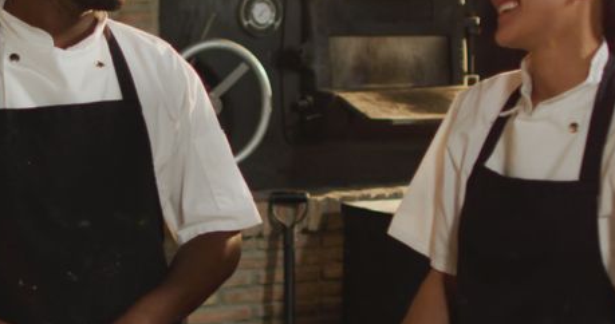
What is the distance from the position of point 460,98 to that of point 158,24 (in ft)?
10.1

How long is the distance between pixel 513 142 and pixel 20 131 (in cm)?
81

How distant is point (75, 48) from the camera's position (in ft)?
7.51

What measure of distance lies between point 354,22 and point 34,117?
130 inches

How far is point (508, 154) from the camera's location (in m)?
2.15

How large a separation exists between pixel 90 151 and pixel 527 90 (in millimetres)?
736

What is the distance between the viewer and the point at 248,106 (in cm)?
526

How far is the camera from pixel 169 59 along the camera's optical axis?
2.39m

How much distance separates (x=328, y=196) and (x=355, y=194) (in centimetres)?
12

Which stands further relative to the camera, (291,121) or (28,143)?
(291,121)

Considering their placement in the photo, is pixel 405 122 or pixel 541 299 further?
pixel 405 122

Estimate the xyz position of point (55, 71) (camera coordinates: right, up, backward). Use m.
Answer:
(-0.43, 0.15, -2.27)

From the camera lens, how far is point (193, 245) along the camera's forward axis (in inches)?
90.9

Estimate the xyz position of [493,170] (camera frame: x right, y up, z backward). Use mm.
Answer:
(298, -14, -2155)

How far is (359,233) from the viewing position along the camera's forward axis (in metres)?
5.16

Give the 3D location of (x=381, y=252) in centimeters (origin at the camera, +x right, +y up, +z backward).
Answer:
(28, -34, -502)

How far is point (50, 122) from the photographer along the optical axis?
223 centimetres

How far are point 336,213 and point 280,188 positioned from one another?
0.25 meters

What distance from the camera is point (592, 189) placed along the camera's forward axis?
2.00 m

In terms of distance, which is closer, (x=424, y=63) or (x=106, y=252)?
(x=106, y=252)

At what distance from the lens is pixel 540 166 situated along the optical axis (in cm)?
209
